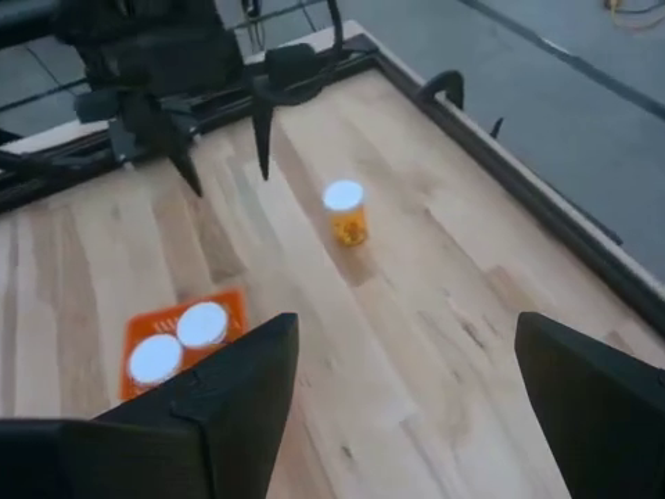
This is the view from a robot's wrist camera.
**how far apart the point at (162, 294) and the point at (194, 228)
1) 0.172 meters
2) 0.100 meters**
2

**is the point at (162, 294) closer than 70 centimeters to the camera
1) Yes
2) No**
1

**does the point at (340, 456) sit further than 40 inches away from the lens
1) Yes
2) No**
2

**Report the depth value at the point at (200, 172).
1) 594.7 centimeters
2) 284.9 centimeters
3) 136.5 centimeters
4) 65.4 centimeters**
4

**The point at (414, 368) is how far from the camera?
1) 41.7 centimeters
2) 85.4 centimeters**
1

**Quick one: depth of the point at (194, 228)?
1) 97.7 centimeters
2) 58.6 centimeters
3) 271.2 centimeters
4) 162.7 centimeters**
2

